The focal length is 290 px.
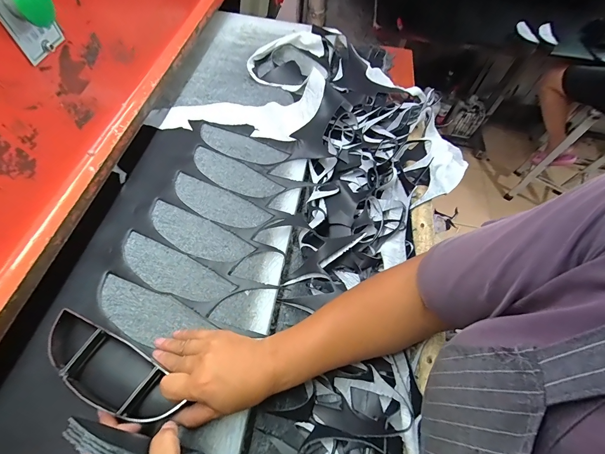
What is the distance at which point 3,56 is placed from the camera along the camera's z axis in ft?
0.959

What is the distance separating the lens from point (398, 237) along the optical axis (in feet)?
1.547

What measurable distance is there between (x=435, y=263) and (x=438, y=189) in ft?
0.764

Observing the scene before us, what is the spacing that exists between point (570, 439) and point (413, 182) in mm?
407

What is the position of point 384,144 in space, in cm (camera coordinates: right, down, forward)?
(16.1, -16.1, 56.9)

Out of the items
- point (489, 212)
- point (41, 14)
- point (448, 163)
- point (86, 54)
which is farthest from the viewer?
point (489, 212)

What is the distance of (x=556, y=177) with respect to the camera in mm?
1770

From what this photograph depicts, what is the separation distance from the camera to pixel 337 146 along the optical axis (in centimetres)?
59.9

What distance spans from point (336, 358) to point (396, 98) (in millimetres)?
584

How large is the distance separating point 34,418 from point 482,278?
19.59 inches

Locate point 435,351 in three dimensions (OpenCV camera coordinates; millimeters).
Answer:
(167, 157, 365)

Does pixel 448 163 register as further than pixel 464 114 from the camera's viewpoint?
No

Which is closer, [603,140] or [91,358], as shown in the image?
[91,358]

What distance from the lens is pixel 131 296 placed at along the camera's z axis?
1.290 ft

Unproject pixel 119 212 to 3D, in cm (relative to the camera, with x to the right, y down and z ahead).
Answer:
(-28.4, -2.2, 45.0)

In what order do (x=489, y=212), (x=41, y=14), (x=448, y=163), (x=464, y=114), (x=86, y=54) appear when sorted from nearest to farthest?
1. (x=41, y=14)
2. (x=86, y=54)
3. (x=448, y=163)
4. (x=489, y=212)
5. (x=464, y=114)

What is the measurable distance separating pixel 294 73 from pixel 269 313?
1.720 ft

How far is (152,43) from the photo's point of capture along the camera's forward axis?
0.530m

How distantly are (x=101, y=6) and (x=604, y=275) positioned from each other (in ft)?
1.971

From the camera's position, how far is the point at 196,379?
0.946ft

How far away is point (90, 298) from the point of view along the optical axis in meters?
0.390

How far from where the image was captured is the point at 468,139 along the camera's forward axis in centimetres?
205.2

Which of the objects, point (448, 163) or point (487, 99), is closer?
point (448, 163)
